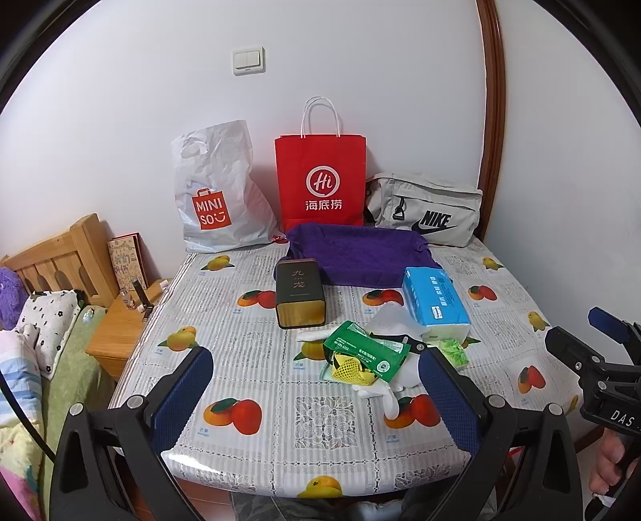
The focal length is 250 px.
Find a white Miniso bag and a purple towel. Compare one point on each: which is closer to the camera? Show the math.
White Miniso bag: pixel (216, 192), depth ≈ 49.5 cm
Purple towel: pixel (361, 257), depth ≈ 58.4 cm
Compare the depths: 49.5 < 58.4
Closer: white Miniso bag
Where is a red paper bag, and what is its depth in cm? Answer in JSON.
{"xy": [321, 184], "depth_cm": 59.7}
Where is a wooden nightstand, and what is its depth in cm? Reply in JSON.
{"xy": [116, 333], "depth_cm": 59.1}
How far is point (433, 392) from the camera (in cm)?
9.1
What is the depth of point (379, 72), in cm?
51.1
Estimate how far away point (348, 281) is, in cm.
49.7
